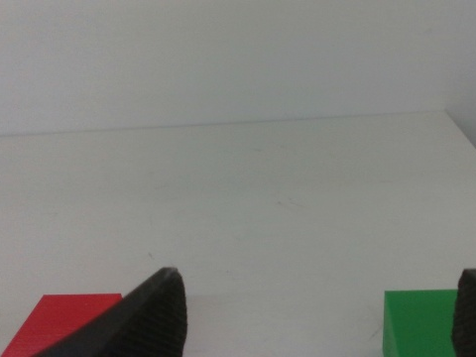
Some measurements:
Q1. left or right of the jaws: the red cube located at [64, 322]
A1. Left

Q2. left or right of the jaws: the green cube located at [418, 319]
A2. Right

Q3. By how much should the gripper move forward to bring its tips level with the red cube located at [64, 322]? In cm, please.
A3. About 11.0 centimeters

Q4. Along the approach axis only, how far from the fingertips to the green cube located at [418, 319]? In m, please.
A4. About 0.106 meters

